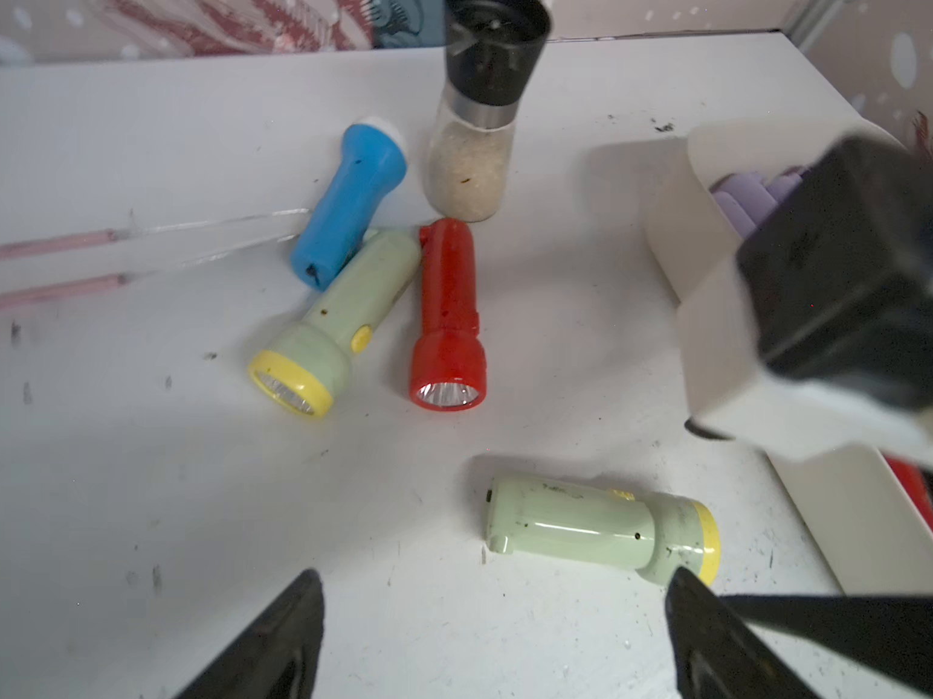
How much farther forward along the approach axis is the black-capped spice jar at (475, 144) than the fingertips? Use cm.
23.5 cm.
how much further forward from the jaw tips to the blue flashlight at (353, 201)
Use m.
0.214 m.
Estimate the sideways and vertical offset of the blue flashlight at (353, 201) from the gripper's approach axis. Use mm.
89 mm to the left / 52 mm up.
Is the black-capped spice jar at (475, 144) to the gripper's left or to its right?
Left.
